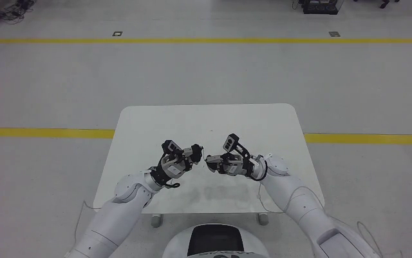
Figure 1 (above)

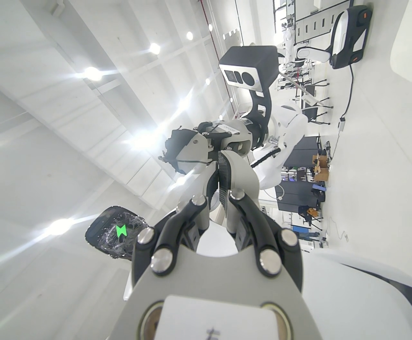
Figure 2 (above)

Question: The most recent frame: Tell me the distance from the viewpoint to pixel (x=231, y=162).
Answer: Around 0.3 ft

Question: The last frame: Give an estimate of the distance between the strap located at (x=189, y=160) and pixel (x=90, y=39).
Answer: Around 18.6 ft

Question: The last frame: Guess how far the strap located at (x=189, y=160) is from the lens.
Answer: Around 0.6 ft

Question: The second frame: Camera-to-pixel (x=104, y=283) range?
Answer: Around 12.6 ft

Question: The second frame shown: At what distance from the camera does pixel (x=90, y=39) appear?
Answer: Around 12.1 ft

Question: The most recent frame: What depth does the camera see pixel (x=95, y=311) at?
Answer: Around 12.0 ft

